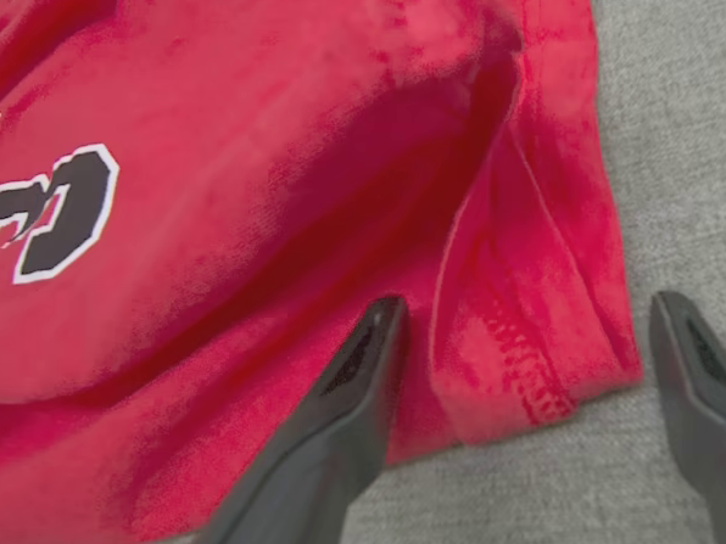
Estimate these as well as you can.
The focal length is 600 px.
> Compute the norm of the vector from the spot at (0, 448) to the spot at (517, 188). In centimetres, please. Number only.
14
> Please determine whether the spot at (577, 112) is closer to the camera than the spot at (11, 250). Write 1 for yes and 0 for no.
1
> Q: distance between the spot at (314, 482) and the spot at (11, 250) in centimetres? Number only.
16
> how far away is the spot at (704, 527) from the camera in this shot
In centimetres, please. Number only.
8
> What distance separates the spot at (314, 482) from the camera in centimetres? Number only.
8
